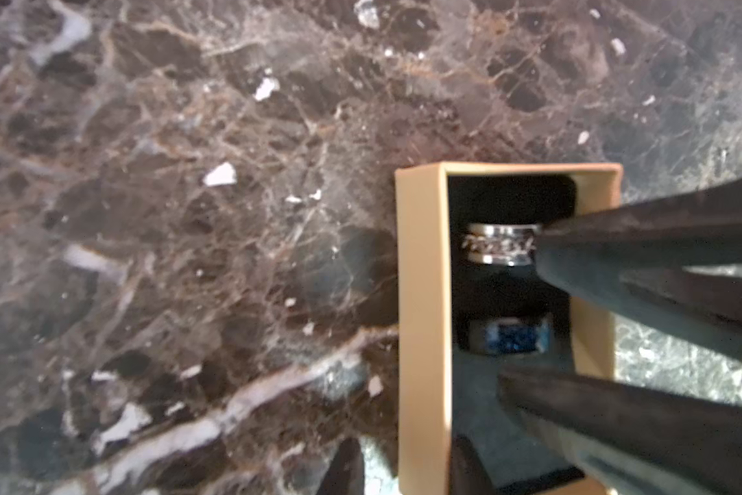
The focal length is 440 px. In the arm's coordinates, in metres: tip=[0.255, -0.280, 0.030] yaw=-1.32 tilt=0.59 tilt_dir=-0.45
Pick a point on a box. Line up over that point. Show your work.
Box: at (423, 219)
Going straight down, the gripper lands at: (376, 426)
Error right in the image ≈ 0.005 m
Error up in the image ≈ 0.049 m
Image right, in the arm's axes = (cos(yaw), sin(yaw)) = (cos(-1.32), sin(-1.32)) = (0.248, -0.969)
Image up, in the arm's axes = (-sin(yaw), cos(yaw)) = (0.969, 0.248)
Move = error right · image right + error up · image up = 0.005 · (0.248, -0.969) + 0.049 · (0.969, 0.248) = (0.049, 0.007) m
Goal = tip + move = (0.255, -0.280) + (0.049, 0.007) = (0.304, -0.273) m
Length of the move = √(0.049² + 0.007²) = 0.049 m
Lined up already (within 0.02 m)? 0.049 ≥ 0.02, so no
